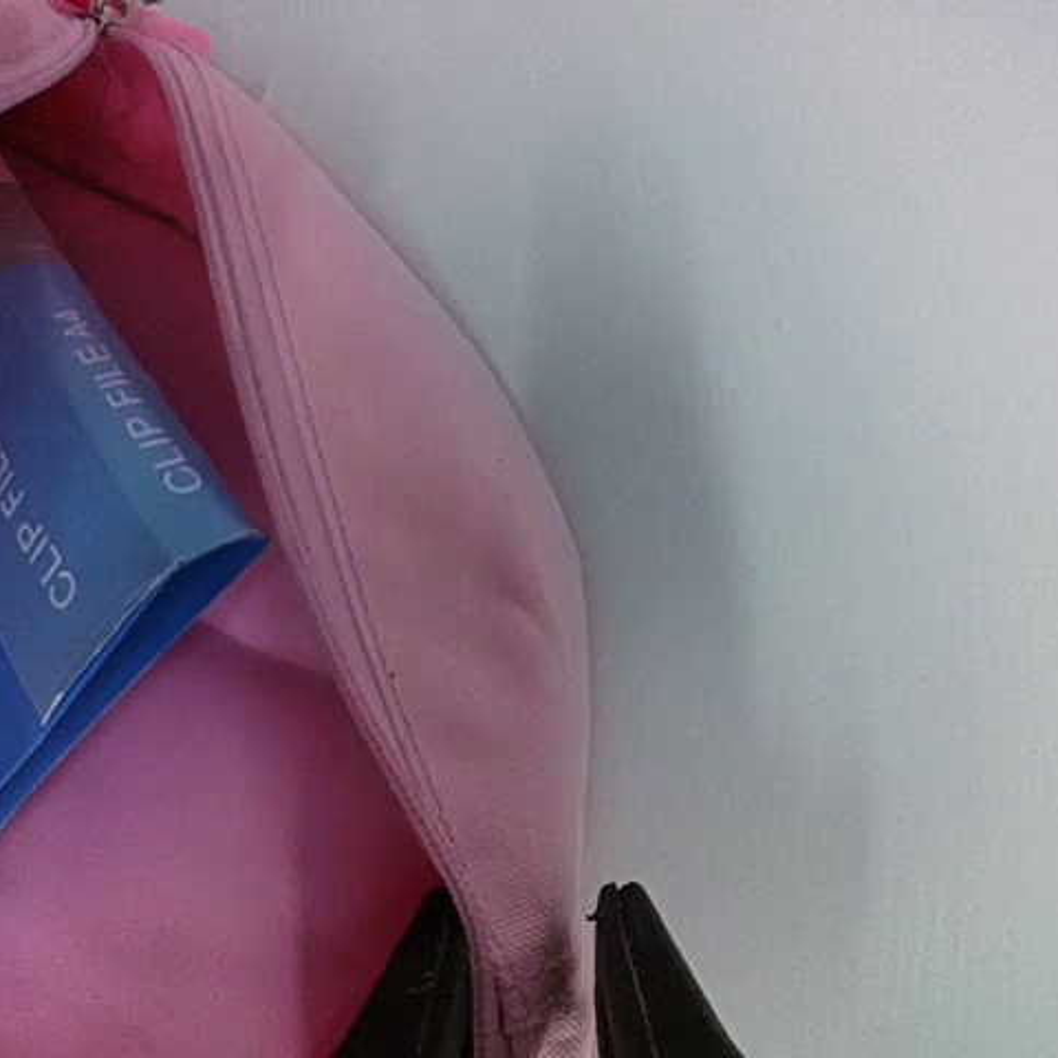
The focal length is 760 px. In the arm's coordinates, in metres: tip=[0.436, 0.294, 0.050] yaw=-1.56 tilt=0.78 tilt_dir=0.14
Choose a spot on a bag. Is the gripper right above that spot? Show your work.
Bag: at (413, 673)
Where the gripper would land: (562, 910)
Error right in the picture ≈ -0.018 m
Error up in the picture ≈ 0.032 m
Picture right, in the arm's axes = (cos(yaw), sin(yaw)) = (cos(-1.56), sin(-1.56)) = (0.011, -1.000)
Picture up, in the arm's axes = (-sin(yaw), cos(yaw)) = (1.000, 0.011)
Move = error right · picture right + error up · picture up = -0.018 · (0.011, -1.000) + 0.032 · (1.000, 0.011) = (0.032, 0.018) m
New position = tip + move = (0.436, 0.294) + (0.032, 0.018) = (0.468, 0.312) m
Length of the move = √(0.032² + 0.018²) = 0.037 m
Lined up (within 0.02 m)? 0.037 ≥ 0.02, so no
